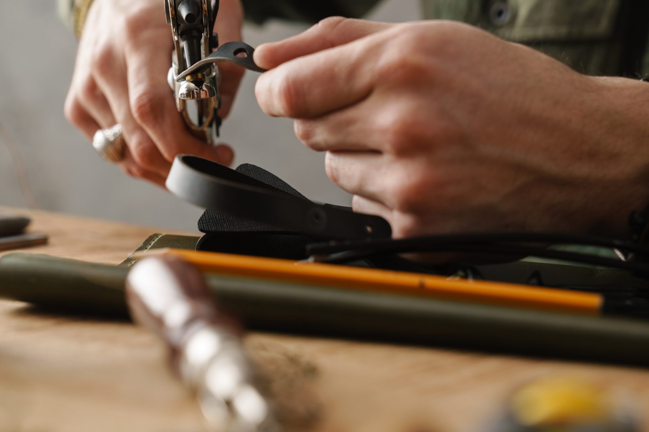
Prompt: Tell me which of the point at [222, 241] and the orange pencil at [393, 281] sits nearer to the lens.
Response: orange pencil at [393, 281]

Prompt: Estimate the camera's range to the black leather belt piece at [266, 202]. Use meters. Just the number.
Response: 0.45

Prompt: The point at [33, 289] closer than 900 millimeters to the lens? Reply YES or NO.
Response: YES

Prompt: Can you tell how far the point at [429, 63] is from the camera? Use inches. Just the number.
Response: 19

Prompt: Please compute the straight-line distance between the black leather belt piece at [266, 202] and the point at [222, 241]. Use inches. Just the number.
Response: 2

